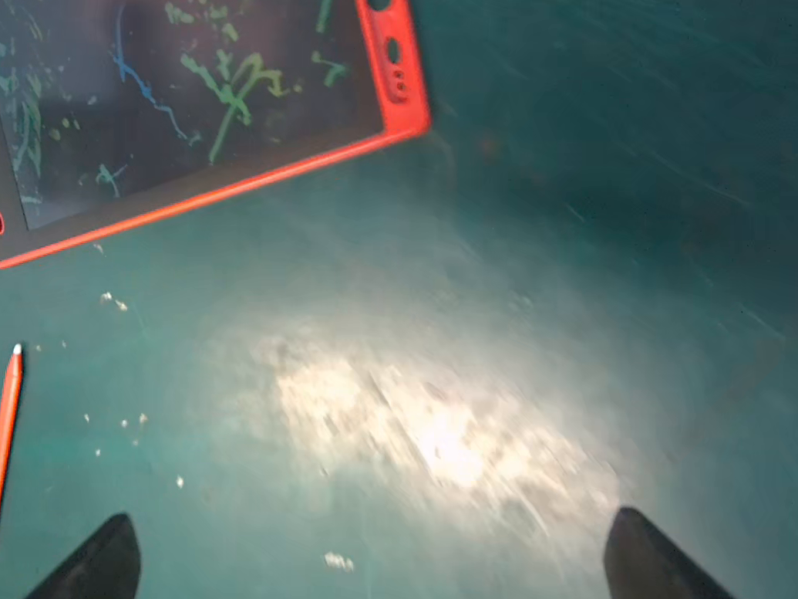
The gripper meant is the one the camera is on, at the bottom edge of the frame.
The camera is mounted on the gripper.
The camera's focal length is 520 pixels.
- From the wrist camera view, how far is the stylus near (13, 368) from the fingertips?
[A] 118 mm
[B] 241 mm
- [B]
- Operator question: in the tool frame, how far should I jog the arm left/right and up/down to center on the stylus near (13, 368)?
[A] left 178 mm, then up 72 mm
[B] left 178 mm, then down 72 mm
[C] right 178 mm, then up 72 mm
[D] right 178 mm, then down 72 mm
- [B]
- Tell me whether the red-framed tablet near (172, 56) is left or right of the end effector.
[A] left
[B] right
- [A]
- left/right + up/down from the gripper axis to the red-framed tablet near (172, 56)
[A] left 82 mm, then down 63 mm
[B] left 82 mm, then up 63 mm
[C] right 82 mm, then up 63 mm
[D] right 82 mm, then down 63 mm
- [B]
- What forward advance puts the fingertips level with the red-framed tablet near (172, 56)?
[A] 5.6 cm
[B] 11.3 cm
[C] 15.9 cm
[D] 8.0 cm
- [C]
